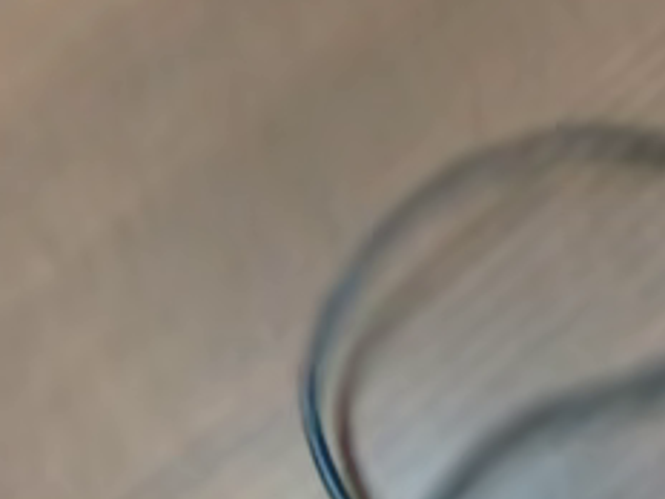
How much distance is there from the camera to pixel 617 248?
0.844ft

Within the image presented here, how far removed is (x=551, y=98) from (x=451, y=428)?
0.107 meters

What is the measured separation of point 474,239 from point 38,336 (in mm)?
148

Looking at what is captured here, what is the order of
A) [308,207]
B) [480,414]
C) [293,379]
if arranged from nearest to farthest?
[480,414]
[293,379]
[308,207]

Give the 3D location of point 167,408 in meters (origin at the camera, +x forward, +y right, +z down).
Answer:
(0.284, -0.049, 0.048)

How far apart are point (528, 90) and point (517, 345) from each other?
85 mm

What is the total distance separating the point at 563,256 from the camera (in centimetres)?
26.1

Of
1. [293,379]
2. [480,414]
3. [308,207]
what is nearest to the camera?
[480,414]

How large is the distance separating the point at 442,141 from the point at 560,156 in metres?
0.038

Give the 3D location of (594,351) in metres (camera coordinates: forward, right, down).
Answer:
(0.246, 0.070, 0.027)

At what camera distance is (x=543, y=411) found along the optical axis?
0.801 ft

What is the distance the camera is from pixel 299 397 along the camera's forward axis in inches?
10.64

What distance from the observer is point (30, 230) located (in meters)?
0.336

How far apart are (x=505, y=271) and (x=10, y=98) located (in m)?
0.217

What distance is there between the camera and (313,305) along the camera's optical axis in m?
0.283

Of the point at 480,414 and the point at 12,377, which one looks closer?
the point at 480,414

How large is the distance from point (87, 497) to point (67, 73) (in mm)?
170

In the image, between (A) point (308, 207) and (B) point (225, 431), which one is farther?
(A) point (308, 207)

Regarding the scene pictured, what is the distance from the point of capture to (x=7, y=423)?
0.989 feet

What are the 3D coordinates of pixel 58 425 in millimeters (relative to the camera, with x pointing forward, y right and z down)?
(294, -85, 55)

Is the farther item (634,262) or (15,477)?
(15,477)

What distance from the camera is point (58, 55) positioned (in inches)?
14.71

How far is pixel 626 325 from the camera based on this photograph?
0.809 feet
